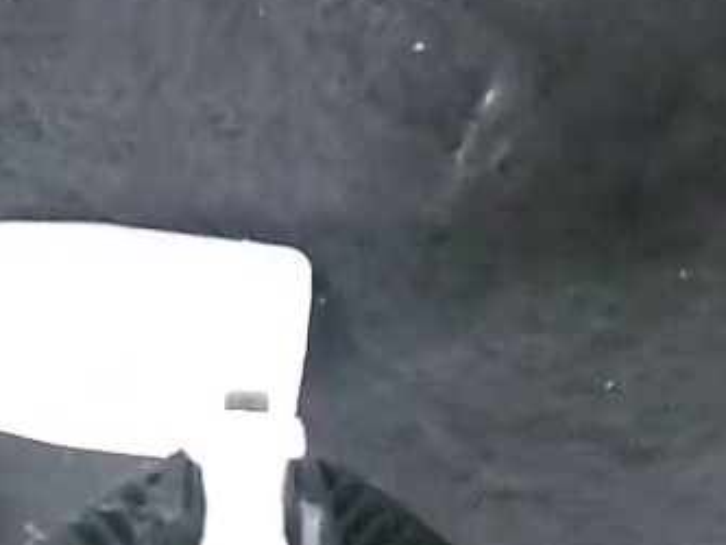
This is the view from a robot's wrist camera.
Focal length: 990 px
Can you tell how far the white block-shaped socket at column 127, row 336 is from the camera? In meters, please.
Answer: around 0.135 m
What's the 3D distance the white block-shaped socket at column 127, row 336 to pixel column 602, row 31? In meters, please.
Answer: around 0.073 m
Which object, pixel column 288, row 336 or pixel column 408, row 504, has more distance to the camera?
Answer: pixel column 408, row 504
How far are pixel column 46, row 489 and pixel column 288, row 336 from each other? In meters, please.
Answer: around 0.067 m
